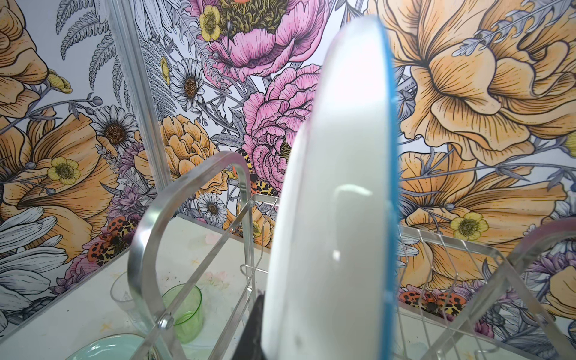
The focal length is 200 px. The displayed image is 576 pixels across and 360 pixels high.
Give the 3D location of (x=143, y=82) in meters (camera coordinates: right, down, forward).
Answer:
(-0.397, -0.291, 0.579)

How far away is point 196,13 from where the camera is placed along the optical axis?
45.2 cm

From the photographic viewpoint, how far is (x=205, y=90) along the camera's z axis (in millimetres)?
527

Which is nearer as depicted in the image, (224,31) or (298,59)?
(298,59)

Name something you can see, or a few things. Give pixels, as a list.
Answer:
- white plate (337, 202)

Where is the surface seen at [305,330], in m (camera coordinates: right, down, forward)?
(0.007, 0.039, 0.060)

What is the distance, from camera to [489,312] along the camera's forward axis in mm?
466

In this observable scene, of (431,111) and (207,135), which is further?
(207,135)

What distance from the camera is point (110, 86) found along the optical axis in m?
0.532

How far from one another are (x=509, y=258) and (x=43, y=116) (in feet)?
2.674

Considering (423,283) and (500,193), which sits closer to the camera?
(500,193)

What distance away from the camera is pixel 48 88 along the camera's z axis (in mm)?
432

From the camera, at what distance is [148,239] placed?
0.136m

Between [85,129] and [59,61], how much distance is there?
13.6 centimetres

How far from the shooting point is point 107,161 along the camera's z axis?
1.853 ft

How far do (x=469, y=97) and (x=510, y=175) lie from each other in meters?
0.149

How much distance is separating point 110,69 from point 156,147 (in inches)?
8.58

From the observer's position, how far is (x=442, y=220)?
1.385ft
